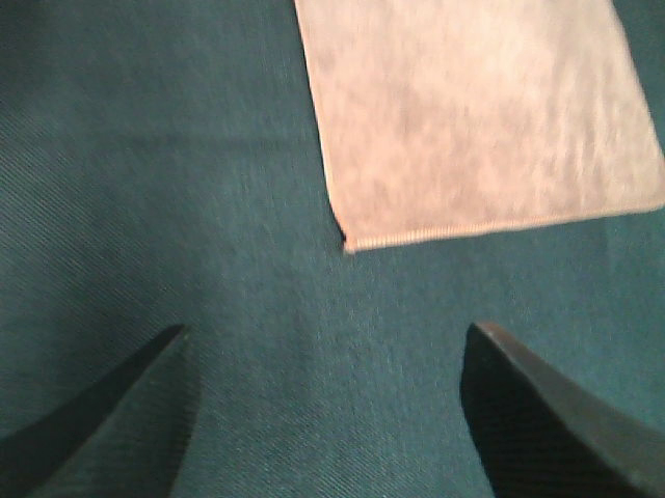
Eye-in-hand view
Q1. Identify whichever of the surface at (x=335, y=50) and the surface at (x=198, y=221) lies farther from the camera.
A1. The surface at (x=335, y=50).

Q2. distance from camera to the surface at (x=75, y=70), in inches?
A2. 10.3 inches.

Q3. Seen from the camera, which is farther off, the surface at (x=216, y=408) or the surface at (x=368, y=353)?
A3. The surface at (x=368, y=353).

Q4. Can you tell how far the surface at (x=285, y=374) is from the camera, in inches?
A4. 10.8 inches.

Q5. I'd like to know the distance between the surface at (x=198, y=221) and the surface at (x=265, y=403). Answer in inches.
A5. 4.0 inches.

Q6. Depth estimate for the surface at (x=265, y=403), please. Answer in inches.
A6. 10.5 inches.

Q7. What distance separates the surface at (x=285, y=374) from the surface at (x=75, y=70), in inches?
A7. 7.5 inches.

